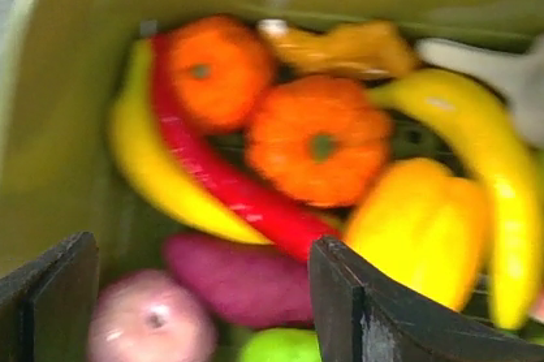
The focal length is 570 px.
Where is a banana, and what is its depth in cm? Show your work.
Pixel: (445, 99)
Opposite edges: (421, 71), (541, 289)
Apparent size = sqrt((541 - 421)**2 + (289 - 71)**2) = 249 px
Actual size ~ 13.6 cm
Distance from the camera = focal length * actual size / apparent size = 570 * 13.6 / 249 = 31.1 cm
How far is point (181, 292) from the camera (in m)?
0.333
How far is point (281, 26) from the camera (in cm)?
33.6
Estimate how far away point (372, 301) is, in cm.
9.2
